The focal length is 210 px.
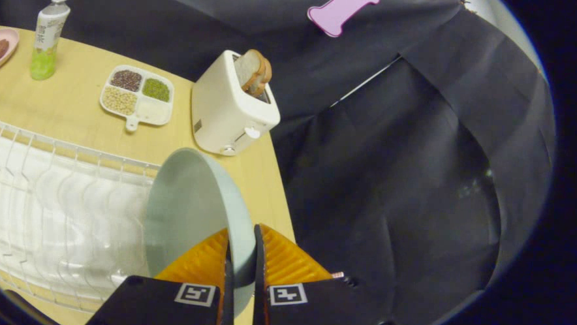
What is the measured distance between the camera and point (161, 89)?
42.7cm

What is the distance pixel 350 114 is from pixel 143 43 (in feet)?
2.695

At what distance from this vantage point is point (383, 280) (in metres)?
0.580

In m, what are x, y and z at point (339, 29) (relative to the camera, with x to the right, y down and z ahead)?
(0.204, -0.504, 0.560)

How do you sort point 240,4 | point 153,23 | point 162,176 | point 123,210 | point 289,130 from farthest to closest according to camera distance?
point 289,130 > point 240,4 > point 153,23 > point 123,210 > point 162,176

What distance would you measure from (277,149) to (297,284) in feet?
3.313

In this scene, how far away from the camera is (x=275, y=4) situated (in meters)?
0.427

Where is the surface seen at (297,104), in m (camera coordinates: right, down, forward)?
(0.044, -0.285, 0.875)

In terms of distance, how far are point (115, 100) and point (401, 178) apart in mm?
869

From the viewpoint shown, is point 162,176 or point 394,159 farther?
point 394,159

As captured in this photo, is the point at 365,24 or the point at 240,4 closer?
the point at 240,4

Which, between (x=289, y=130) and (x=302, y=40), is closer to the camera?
(x=302, y=40)

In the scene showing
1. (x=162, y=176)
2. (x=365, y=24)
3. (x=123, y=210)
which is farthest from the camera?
(x=365, y=24)

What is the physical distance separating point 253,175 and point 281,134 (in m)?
0.545

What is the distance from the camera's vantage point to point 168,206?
0.215m

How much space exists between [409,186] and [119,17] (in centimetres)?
105.5

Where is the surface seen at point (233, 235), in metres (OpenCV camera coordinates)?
(-0.029, 0.049, 0.112)

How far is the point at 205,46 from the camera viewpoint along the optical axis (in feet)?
1.591

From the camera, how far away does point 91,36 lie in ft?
0.838

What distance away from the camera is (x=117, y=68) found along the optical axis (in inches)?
13.40

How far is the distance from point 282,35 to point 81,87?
1.922 ft

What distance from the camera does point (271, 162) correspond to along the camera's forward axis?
654 millimetres

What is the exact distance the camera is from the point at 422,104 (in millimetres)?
655
